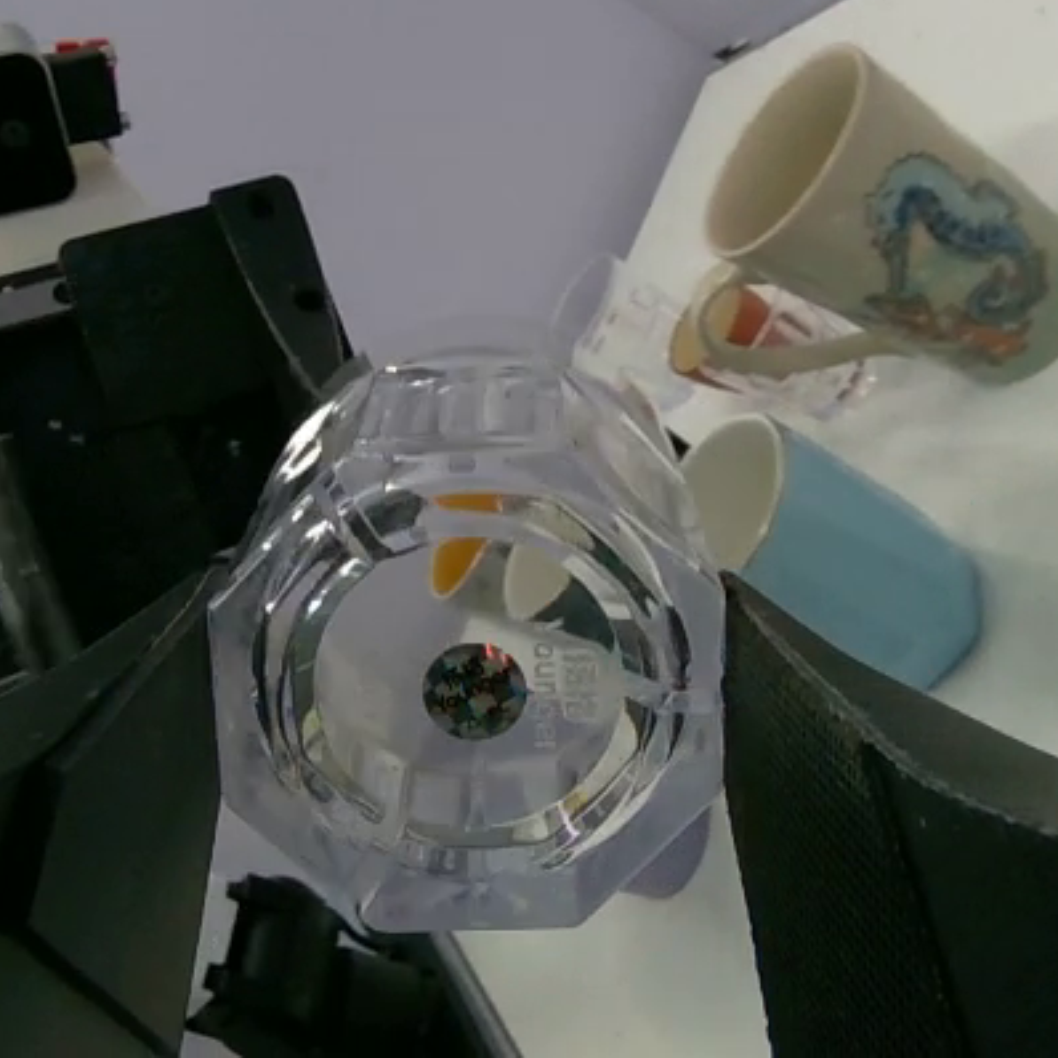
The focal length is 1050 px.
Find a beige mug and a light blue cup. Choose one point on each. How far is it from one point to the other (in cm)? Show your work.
Beige mug: at (851, 200), depth ≈ 37.3 cm
Light blue cup: at (812, 532), depth ≈ 35.7 cm
Offset across the image ≈ 11.9 cm
Depth offset = 37.3 - 35.7 = 1.6 cm
Distance = sqrt(offset across the image^2 + depth offset^2) = sqrt(11.9^2 + 1.6^2) = 12.0 cm
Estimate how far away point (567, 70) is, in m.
0.934
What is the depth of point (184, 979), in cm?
11.3
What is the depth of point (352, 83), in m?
0.877
